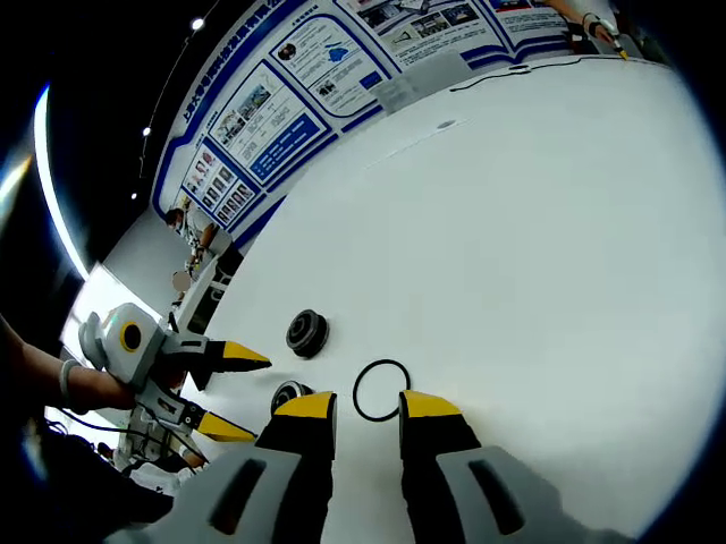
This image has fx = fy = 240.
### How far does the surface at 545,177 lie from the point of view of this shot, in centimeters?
16

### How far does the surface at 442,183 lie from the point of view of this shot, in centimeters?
25

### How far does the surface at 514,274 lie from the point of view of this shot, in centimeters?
13

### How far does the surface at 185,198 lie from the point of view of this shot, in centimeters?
276

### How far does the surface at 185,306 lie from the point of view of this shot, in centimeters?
161

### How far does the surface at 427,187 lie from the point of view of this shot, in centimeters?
27

